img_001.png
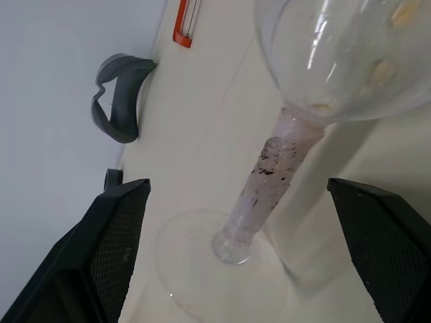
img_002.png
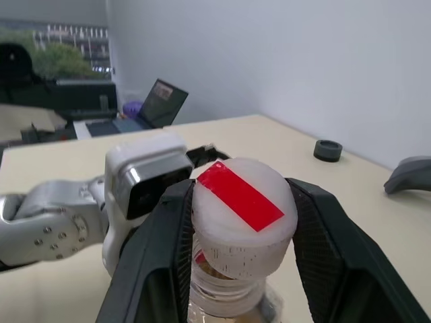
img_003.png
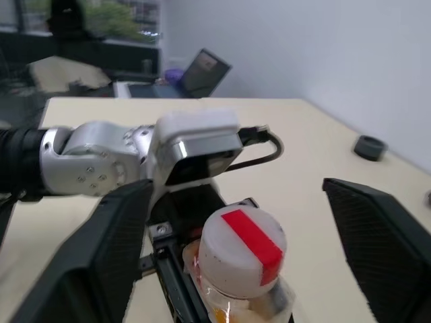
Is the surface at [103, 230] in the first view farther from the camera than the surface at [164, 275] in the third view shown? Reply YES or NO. NO
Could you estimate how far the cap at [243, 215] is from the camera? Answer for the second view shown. 0.084 metres
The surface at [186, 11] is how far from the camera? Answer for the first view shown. 0.350 metres
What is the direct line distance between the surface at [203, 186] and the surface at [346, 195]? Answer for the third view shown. 0.118 metres
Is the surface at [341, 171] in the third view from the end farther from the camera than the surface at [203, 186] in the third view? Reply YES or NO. NO
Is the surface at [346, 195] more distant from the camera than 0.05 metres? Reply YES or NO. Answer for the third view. YES
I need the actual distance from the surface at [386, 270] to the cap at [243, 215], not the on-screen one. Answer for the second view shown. 0.039 metres
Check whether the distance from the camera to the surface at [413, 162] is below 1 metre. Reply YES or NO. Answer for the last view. YES
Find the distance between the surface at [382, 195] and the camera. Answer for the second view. 0.514 metres
